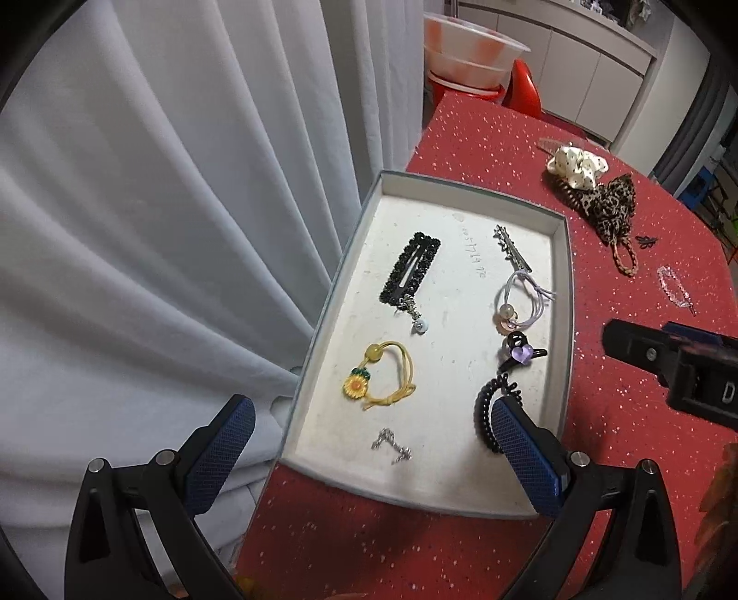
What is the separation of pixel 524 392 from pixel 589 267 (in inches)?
6.97

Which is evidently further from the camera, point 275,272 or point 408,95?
point 408,95

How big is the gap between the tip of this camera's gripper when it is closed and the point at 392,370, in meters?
0.109

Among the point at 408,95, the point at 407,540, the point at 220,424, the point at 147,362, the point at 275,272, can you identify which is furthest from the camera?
the point at 408,95

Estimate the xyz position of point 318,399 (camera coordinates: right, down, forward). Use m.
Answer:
(-0.046, 0.072, 0.236)

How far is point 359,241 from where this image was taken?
0.269m

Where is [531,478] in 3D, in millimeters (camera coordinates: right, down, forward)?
(52, 54, 72)

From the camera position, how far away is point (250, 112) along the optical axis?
22.0 centimetres

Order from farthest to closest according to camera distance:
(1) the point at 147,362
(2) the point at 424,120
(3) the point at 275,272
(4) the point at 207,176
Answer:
1. (2) the point at 424,120
2. (3) the point at 275,272
3. (1) the point at 147,362
4. (4) the point at 207,176

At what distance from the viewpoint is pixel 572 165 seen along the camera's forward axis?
253mm

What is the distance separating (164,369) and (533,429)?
46.0cm

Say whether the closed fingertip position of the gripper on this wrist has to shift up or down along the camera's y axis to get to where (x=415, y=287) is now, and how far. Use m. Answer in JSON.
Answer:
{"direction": "up", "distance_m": 0.060}

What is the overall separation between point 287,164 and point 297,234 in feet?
0.367

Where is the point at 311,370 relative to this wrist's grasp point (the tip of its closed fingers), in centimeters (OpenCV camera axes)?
(-4.8, 0.9, 9.2)

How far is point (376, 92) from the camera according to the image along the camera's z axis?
506mm

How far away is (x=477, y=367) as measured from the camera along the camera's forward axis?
23.2 centimetres

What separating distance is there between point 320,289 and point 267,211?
0.827 feet

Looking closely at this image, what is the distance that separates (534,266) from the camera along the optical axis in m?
0.261

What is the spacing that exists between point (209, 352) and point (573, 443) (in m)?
0.445

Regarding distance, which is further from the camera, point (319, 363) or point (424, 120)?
point (424, 120)

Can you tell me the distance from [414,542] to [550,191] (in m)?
0.430

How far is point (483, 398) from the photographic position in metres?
0.216

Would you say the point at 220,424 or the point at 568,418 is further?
the point at 568,418

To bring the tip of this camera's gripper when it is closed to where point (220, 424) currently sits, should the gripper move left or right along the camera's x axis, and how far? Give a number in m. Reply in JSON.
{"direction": "left", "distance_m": 0.051}

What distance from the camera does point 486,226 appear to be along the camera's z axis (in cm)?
28.0

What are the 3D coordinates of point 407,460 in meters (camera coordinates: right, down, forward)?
(0.029, 0.119, 0.211)

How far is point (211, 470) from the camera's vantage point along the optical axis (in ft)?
0.233
